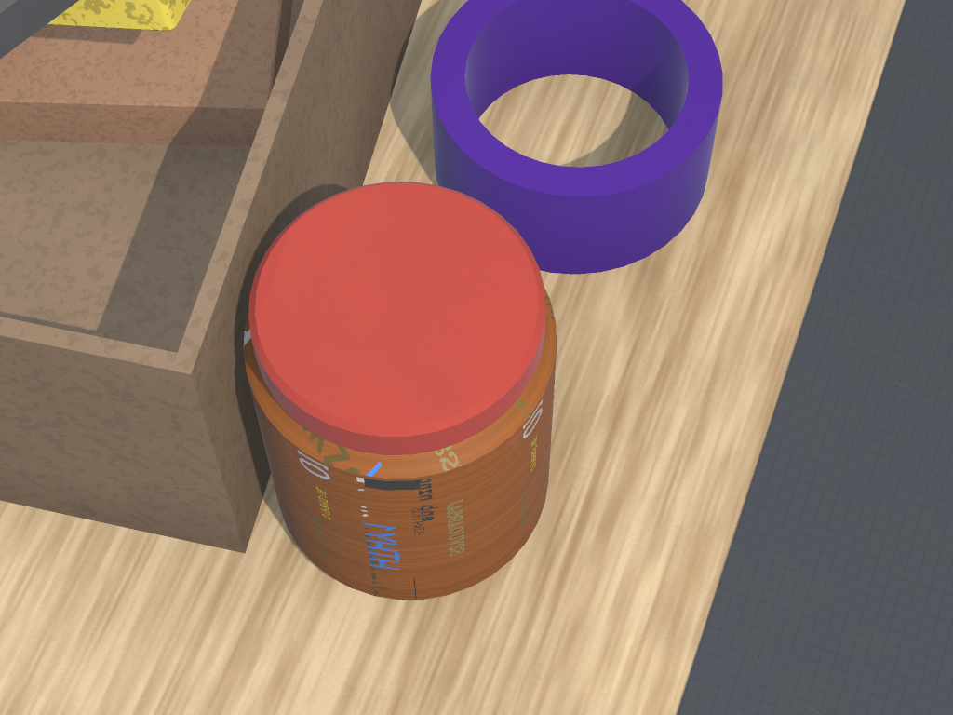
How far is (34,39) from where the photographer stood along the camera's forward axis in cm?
65.3

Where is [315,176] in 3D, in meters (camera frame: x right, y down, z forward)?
(-0.051, -0.058, 0.578)

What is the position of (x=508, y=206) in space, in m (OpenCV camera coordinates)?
(0.011, -0.051, 0.609)

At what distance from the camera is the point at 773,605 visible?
147.1 cm

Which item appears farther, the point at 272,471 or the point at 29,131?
the point at 29,131

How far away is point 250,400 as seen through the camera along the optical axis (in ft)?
1.81

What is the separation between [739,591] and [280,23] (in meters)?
0.92

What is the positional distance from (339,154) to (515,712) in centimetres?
19.2

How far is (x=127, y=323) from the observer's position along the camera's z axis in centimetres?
62.3

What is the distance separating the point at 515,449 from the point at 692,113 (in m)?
0.16

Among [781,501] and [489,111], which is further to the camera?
[781,501]

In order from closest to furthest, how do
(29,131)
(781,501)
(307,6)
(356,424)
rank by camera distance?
(356,424) → (307,6) → (29,131) → (781,501)

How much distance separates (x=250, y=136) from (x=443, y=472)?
0.21m

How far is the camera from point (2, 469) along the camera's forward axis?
570mm

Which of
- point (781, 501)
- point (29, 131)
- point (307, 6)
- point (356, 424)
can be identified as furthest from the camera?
point (781, 501)

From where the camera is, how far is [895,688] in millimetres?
1436

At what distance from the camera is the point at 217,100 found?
63.9 cm

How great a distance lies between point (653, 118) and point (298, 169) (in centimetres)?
16.9

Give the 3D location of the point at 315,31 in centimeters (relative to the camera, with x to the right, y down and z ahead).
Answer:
(-4.8, -9.7, 53.9)

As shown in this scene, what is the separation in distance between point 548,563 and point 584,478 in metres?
0.03

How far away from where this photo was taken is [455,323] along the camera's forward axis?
1.618 feet

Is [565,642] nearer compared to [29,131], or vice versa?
[565,642]

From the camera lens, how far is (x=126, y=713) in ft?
1.83
